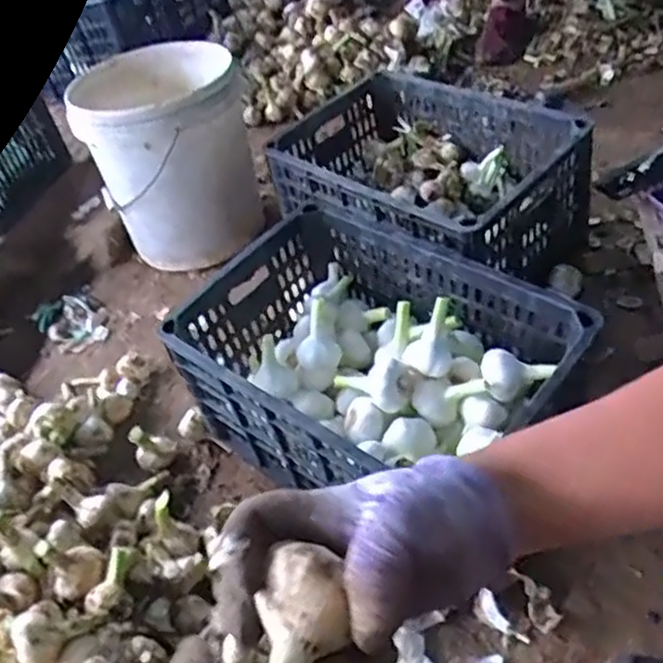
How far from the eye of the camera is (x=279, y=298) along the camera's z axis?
1020mm

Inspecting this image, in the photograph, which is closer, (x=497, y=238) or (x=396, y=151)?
(x=497, y=238)

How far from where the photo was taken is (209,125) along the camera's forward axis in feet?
3.961

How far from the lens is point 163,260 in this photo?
4.396ft

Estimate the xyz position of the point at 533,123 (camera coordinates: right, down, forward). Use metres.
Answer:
(0.317, -0.326, 1.110)

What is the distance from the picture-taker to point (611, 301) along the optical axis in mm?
1055

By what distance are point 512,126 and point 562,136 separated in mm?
104

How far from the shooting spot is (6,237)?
132.5 centimetres

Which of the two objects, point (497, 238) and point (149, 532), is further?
point (497, 238)

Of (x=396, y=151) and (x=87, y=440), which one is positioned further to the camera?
(x=396, y=151)

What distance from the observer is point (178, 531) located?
89.8cm

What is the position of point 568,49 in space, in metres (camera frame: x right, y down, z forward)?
(0.603, -0.716, 1.798)

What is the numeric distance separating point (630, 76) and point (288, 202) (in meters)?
0.951

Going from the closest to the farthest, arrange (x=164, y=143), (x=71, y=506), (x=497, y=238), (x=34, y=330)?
(x=71, y=506)
(x=497, y=238)
(x=164, y=143)
(x=34, y=330)

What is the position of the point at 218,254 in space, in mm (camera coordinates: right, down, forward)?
(-214, -145, 1341)

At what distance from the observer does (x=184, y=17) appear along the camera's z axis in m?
2.086

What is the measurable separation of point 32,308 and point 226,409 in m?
0.615

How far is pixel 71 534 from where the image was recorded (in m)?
0.846

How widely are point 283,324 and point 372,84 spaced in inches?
21.40

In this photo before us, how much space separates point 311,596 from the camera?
0.980ft

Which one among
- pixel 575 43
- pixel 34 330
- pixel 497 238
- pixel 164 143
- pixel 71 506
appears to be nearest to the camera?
pixel 71 506

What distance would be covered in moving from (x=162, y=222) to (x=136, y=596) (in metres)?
0.684

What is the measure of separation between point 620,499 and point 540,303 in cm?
49.3
